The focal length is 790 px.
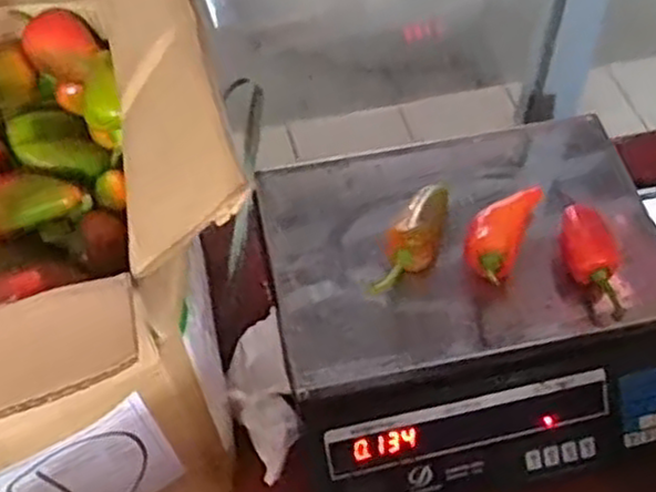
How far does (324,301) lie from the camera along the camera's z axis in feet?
2.166

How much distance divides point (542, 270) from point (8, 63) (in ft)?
1.489

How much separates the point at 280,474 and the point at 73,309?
0.318 m

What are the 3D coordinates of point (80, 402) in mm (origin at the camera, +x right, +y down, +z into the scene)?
(-140, 89, 457)

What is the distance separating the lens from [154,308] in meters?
0.443

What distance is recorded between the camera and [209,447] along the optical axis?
62.2 cm

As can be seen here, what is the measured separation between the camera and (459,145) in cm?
75.1

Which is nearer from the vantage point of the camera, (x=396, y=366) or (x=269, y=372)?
(x=396, y=366)

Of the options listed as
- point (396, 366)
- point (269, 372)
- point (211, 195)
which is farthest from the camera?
point (269, 372)

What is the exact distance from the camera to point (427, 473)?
2.116 ft

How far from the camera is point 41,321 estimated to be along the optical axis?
0.393 m

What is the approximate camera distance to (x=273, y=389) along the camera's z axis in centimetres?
70.1

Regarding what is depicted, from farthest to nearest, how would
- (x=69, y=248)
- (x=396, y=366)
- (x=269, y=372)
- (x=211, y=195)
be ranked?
(x=269, y=372)
(x=396, y=366)
(x=69, y=248)
(x=211, y=195)

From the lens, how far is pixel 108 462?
52.7 cm

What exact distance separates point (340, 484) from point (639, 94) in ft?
3.797

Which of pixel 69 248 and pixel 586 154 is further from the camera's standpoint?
pixel 586 154

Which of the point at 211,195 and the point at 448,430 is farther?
the point at 448,430

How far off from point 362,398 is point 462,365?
0.086 metres

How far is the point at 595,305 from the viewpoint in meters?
0.649

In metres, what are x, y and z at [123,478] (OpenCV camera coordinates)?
(-0.142, 0.162, 0.560)

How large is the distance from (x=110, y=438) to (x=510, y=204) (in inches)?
14.75

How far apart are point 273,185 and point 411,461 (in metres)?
0.275

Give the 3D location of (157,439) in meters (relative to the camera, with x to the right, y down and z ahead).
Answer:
(-0.114, 0.130, 0.541)
